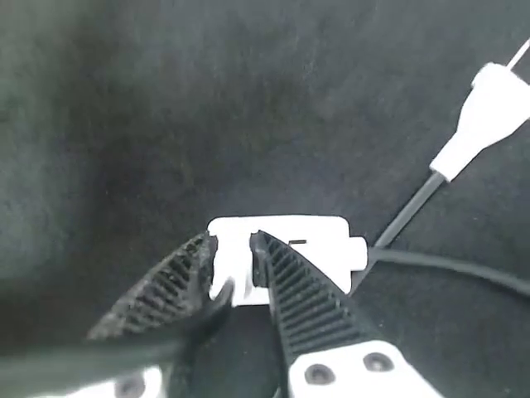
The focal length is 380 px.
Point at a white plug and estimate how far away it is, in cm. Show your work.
Location: (495, 108)
Edges: (470, 93), (508, 135)
Apparent size = √((508 - 470)² + (135 - 93)²) = 57 px
Real size ≈ 2.1 cm
Distance from the camera = focal length × real size / apparent size = 380 × 2.1 / 57 = 14.0 cm
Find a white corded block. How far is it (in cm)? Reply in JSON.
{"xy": [320, 238], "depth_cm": 13.1}
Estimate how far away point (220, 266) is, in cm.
12.1
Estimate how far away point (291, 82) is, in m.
0.15
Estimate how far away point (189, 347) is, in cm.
8.6
